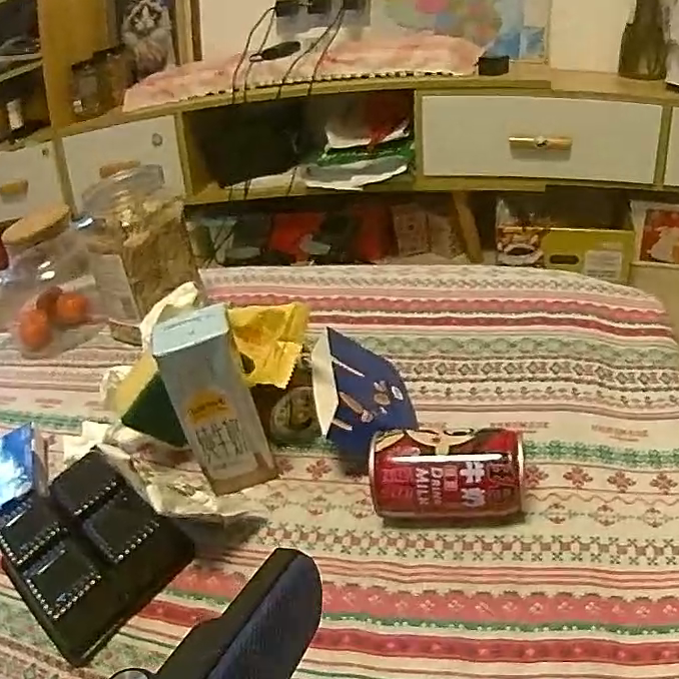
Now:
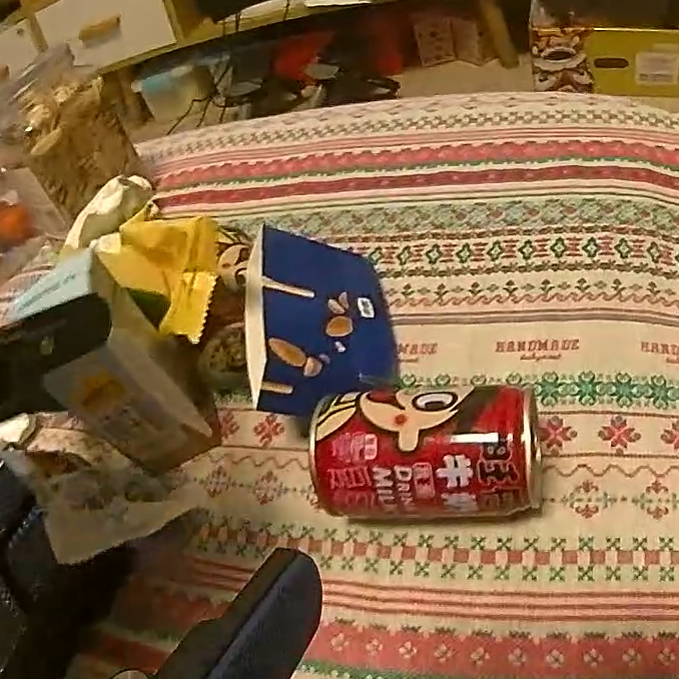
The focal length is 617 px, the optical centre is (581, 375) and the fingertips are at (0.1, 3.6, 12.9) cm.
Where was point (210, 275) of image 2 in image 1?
[298, 346]
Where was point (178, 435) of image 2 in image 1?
[250, 461]
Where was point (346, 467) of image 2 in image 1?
[395, 468]
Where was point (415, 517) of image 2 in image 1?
[437, 515]
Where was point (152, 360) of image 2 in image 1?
[249, 394]
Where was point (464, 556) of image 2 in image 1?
[469, 546]
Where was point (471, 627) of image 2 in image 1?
[475, 589]
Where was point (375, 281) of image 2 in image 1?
[400, 381]
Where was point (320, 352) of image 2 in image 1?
[371, 409]
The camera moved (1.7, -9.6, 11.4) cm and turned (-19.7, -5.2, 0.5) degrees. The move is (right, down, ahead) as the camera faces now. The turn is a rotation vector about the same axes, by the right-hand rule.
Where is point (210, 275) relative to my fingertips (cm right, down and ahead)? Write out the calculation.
Same point in image 1: (298, 346)
Lens distortion: too large to triangulate
Depth by eye ~ 23.3 cm
Right of the camera ~ -16.3 cm
Down from the camera ~ -4.4 cm
From the fingertips = (right, down, depth) - fingertips = (-16.3, -4.4, 23.3) - (0.1, 3.6, 12.9) = (-16.4, -8.0, 10.4) cm
Is that point where the fingertips would close? no
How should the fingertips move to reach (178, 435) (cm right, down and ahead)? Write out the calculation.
Same point in image 1: (250, 461)
Lens distortion: noticeable, but triangulation still works here
With the camera's turn undone = (250, 461) rotated by (19.7, 5.2, -0.5) degrees = (316, 250)
Parallax in y = 250 - 435 = -185 px
Pixels from centre = 250 - 375 = -125 px
Depth = (focal length * move down - pixels from centre * move ahead) / parallax = (617 * (-9.6) - (-125) * 11.4) / (-185) = (-5923.2 - (-1425)) / (-185) = -4498.2 / (-185) = 24.3 cm
Right of the camera ~ -18.8 cm
Down from the camera ~ 2.8 cm
From the fingertips = (right, down, depth) - fingertips = (-18.8, 2.8, 24.3) - (0.1, 3.6, 12.9) = (-18.9, -0.8, 11.4) cm
Is that point where the fingertips would close? no
